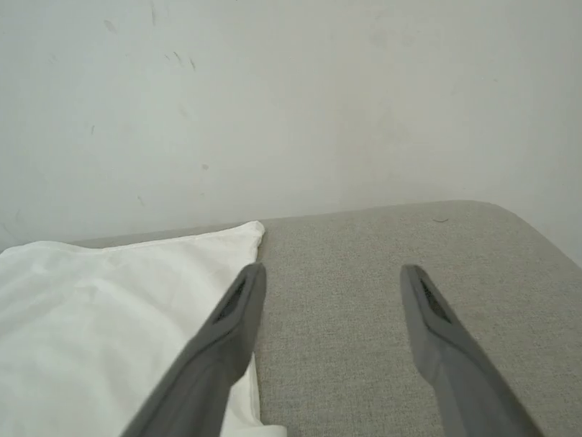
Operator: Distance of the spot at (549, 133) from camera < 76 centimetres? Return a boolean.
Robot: True
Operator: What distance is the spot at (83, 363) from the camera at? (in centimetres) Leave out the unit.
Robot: 28.0
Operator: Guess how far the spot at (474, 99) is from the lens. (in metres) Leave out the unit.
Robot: 0.520
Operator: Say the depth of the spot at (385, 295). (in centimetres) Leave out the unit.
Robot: 30.5
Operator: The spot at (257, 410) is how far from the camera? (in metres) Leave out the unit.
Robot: 0.224
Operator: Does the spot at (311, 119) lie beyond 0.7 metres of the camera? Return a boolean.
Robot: False
